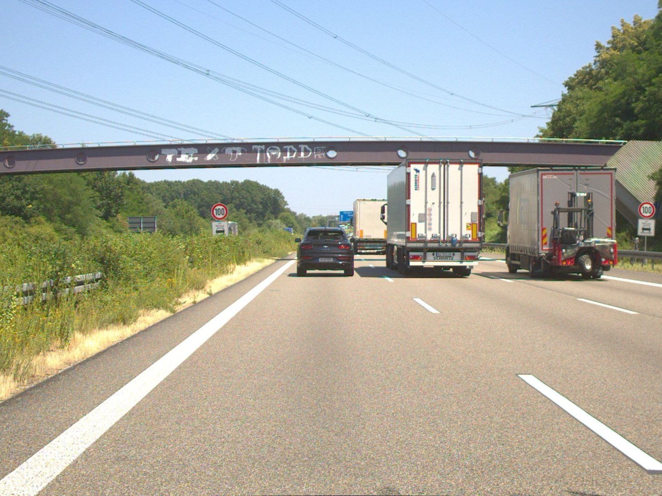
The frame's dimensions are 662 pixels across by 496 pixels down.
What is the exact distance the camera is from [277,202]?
62.8 m

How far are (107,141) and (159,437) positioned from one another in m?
70.6

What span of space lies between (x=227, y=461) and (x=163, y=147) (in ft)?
233

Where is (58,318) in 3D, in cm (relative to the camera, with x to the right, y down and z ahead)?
(-343, 88, 1783)

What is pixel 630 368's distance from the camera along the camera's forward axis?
1574cm

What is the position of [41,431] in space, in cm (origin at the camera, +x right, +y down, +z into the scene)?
(-217, 137, 1063)

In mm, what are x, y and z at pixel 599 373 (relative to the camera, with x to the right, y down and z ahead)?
(2882, 1338, 15190)

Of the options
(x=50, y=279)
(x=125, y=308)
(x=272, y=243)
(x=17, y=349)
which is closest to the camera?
(x=17, y=349)

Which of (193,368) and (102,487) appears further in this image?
(193,368)

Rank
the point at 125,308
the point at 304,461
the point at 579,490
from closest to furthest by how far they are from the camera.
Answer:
the point at 579,490
the point at 304,461
the point at 125,308

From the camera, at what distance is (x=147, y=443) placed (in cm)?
1019

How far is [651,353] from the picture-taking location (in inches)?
693

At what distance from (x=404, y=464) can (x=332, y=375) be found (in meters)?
5.52

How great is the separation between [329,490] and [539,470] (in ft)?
4.94

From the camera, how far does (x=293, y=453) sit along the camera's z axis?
9.63 m

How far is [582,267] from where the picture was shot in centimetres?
4500

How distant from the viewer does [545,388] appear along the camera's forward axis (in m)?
13.6

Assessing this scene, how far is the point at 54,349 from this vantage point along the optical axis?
55.2 ft

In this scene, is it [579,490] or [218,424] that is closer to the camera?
[579,490]

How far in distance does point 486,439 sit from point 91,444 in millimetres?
2881

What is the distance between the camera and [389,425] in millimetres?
11038

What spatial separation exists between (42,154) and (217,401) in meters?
69.1

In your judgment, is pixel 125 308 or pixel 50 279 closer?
pixel 50 279
